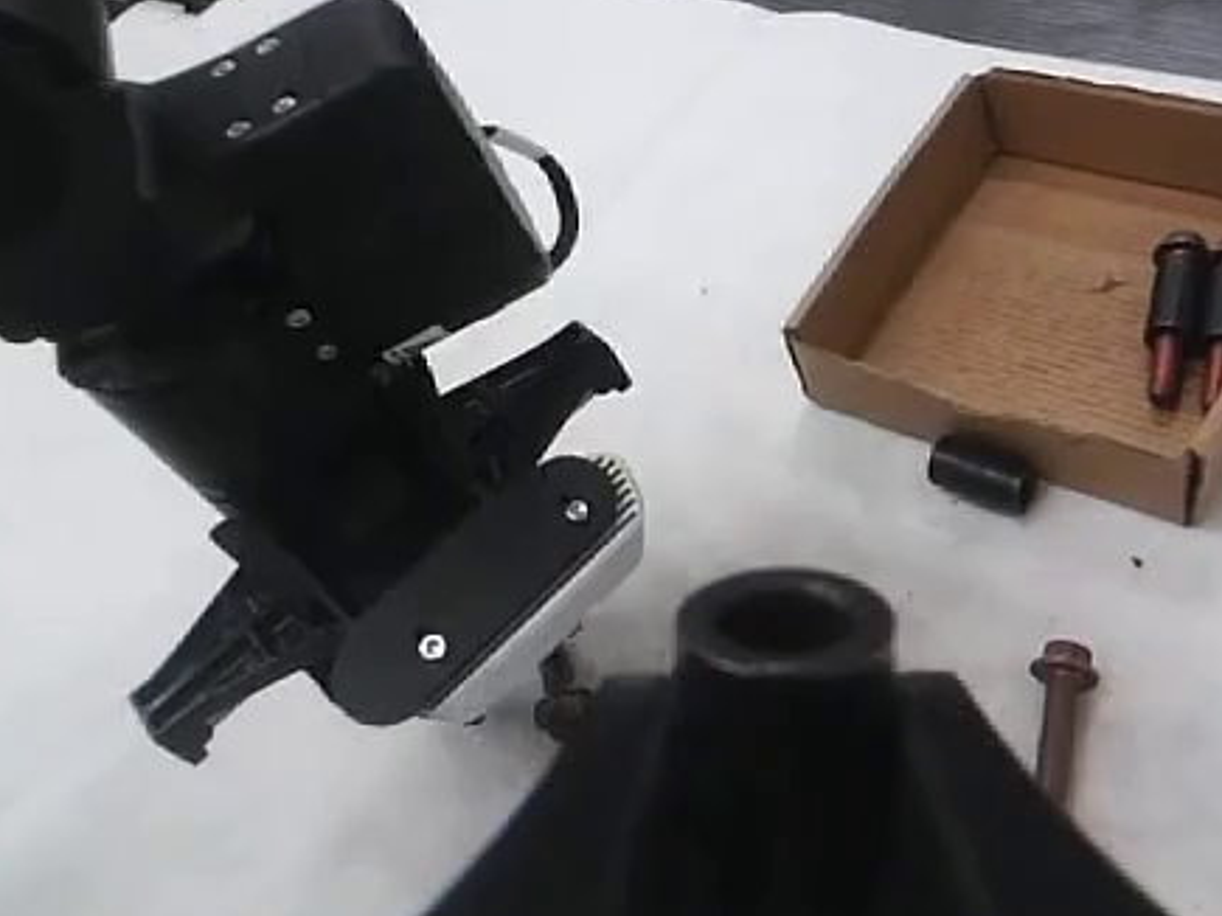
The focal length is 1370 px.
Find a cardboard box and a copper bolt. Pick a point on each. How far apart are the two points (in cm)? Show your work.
Cardboard box: at (981, 302), depth: about 52.9 cm
Copper bolt: at (1063, 667), depth: about 41.5 cm
Difference in the image plane: about 11.8 cm
Depth difference = 52.9 - 41.5 = 11.4 cm
Total distance = sqrt(difference in the image plane^2 + depth difference^2) = sqrt(11.8^2 + 11.4^2) = 16.4 cm
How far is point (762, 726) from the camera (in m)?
0.103
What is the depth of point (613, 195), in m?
0.622
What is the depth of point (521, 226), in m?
0.322
